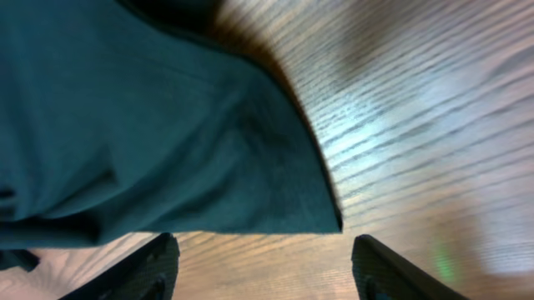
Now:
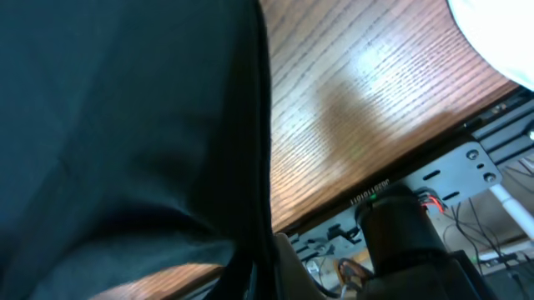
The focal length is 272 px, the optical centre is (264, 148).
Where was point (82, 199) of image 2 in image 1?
[98, 243]
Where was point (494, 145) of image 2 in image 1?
out of view
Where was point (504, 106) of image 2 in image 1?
out of view
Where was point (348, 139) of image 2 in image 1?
[459, 273]
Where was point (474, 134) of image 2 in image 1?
out of view
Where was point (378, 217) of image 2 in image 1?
moved
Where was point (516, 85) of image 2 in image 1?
out of view
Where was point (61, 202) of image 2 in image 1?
[73, 239]
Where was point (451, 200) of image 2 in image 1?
out of view
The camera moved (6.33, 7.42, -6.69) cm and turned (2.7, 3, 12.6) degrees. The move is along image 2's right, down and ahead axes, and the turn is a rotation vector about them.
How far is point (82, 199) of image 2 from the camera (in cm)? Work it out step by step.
Same point in image 1: (98, 243)
Lens distortion: small
Corrected for the turn = (98, 243) rotated by (-2.7, -3, -12.6) degrees = (102, 299)
Disparity in y = 299 - 199 = 100 px
Pixels from centre = 299 - 148 = 151 px
Depth = (focal length * move down - pixels from centre * move ahead) / disparity = (272 * 7.42 - 151 * (-6.69)) / 100 = (2018.24 - (-1010.19)) / 100 = 3028.43 / 100 = 30.3 cm
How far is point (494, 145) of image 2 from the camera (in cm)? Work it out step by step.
Same point in image 1: out of view, so can't triangulate
Depth by eye: about 23.4 cm
